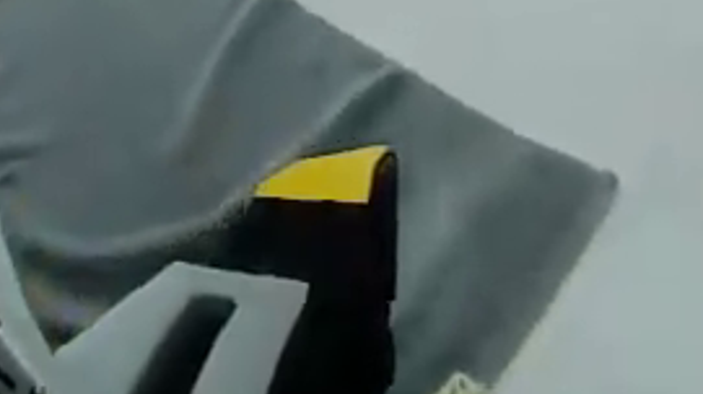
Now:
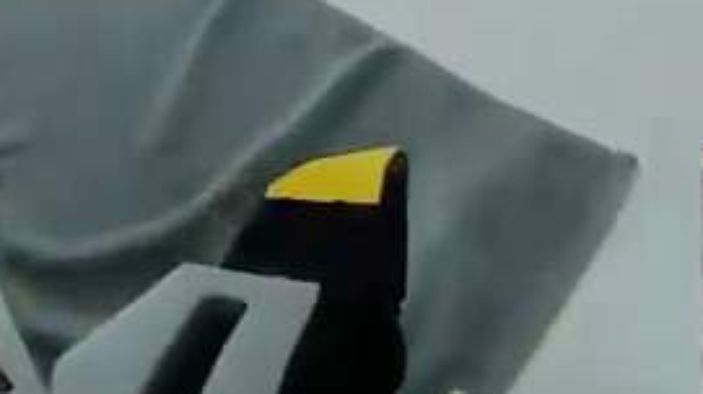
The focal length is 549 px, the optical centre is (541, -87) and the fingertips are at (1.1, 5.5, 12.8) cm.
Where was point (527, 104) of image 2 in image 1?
[518, 129]
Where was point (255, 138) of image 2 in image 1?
[273, 155]
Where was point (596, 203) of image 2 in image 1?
[582, 216]
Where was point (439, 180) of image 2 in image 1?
[444, 194]
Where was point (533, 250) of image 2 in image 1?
[525, 256]
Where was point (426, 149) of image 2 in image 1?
[431, 166]
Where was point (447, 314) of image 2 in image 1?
[449, 312]
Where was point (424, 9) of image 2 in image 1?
[428, 38]
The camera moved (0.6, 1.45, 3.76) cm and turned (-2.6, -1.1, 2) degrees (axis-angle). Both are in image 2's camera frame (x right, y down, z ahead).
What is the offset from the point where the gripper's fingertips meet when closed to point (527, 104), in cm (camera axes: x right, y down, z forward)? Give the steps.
Same point in image 1: (518, 129)
Lens distortion: too large to triangulate
Depth ≈ 28.6 cm
Right of the camera ≈ -0.8 cm
Down from the camera ≈ 10.5 cm
From the fingertips = (right, down, depth) − fingertips = (-0.8, 10.5, 28.6) − (1.1, 5.5, 12.8) = (-1.9, 5.0, 15.8) cm
Between the fingers? no
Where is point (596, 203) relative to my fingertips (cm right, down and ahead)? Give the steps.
Same point in image 1: (582, 216)
Lens distortion: too large to triangulate
Depth ≈ 23.2 cm
Right of the camera ≈ 2.6 cm
Down from the camera ≈ 13.7 cm
From the fingertips = (right, down, depth) − fingertips = (2.6, 13.7, 23.2) − (1.1, 5.5, 12.8) = (1.5, 8.2, 10.4) cm
Between the fingers? no
